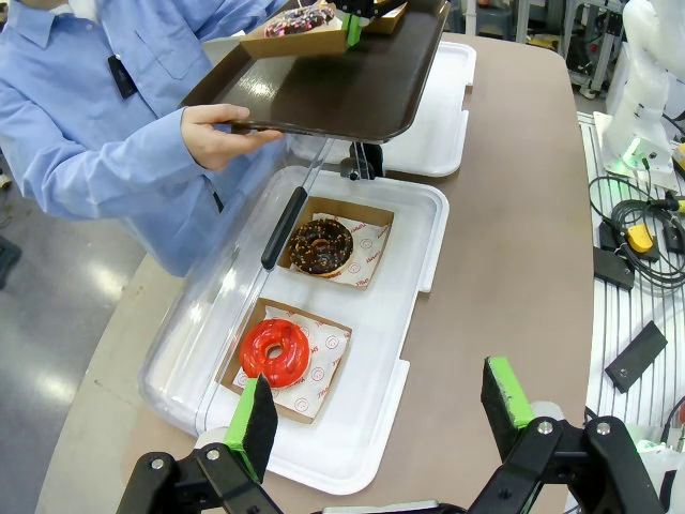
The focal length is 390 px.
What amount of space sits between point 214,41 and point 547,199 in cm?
72.8

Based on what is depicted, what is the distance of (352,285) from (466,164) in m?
0.30

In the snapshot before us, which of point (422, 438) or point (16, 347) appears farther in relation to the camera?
point (16, 347)

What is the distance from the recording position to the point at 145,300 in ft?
5.33

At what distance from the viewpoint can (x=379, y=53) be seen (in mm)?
444

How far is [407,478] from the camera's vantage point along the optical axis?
1.346 ft

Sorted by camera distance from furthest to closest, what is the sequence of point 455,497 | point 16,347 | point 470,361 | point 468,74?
point 16,347 > point 468,74 > point 470,361 > point 455,497

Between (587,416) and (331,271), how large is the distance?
48.8 cm

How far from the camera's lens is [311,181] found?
0.63 metres

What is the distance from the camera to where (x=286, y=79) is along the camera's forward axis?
18.06 inches

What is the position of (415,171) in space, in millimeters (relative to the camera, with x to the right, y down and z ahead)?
(120, -149, 616)

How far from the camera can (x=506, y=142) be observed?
654 mm

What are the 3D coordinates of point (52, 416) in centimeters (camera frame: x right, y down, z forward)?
(-137.9, 73.0, 136.9)

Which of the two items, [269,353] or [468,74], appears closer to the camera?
[269,353]

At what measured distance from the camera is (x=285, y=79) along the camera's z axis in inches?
18.06

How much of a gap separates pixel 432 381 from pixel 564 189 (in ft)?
1.33

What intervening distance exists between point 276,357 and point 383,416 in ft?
0.50

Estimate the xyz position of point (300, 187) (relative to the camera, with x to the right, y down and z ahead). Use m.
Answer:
(-0.043, -0.076, 0.389)

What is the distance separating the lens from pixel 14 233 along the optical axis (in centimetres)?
203.9

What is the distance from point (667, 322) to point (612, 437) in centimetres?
76.0

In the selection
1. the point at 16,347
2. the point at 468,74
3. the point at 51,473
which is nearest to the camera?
the point at 468,74

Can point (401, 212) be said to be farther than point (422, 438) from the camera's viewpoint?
Yes

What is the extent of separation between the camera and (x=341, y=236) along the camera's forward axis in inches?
22.13
